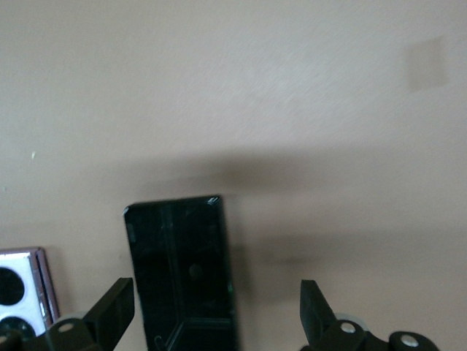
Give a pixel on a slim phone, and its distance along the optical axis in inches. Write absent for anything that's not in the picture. (183, 271), 7.9 in
